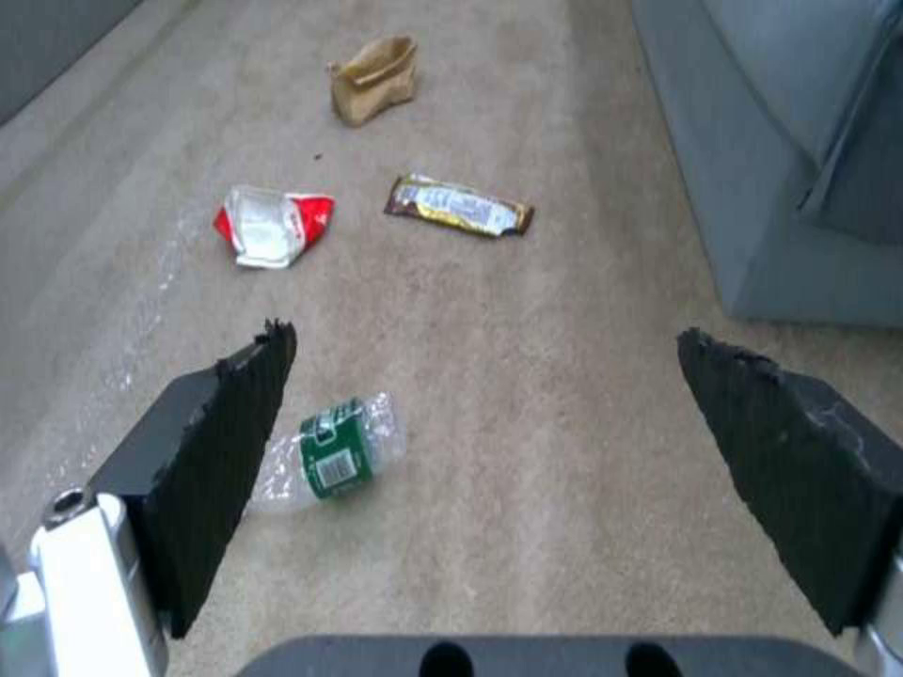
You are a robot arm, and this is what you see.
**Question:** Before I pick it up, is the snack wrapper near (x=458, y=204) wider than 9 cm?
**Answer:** No

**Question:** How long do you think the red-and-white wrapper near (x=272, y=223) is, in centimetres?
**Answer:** Around 14.5 cm long.

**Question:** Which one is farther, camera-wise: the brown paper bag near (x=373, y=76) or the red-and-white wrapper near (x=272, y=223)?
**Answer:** The brown paper bag lies farther out.

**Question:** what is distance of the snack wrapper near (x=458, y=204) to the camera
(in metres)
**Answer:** About 0.645 m.

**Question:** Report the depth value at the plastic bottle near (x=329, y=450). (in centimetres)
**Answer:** Close to 39.7 cm.

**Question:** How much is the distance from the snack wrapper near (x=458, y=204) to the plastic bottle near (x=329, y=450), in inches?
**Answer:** Approximately 13.7 in.

